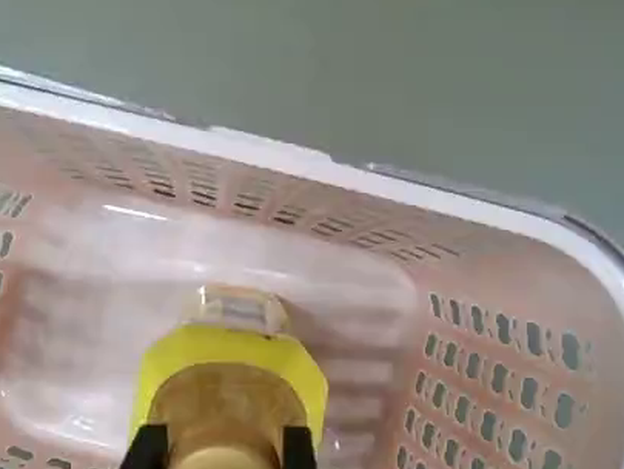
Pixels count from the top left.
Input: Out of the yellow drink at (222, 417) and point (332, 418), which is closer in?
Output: the yellow drink at (222, 417)
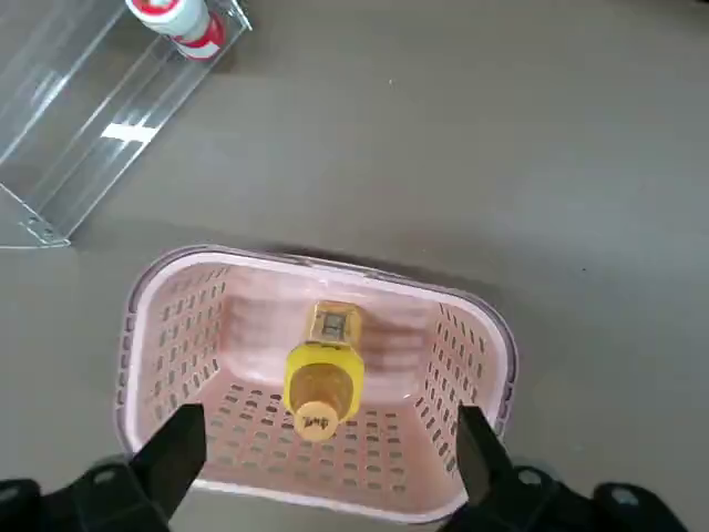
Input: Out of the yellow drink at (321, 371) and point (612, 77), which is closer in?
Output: the yellow drink at (321, 371)
